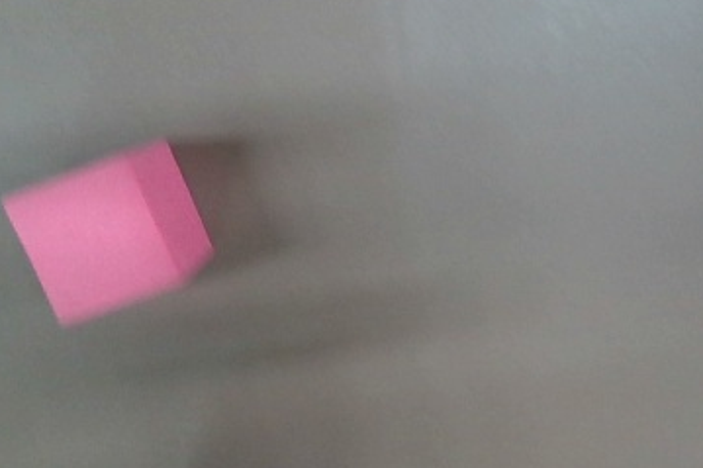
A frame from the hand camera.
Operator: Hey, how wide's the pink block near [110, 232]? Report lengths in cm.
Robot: approximately 7.6 cm
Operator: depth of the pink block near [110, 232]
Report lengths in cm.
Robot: approximately 32.6 cm
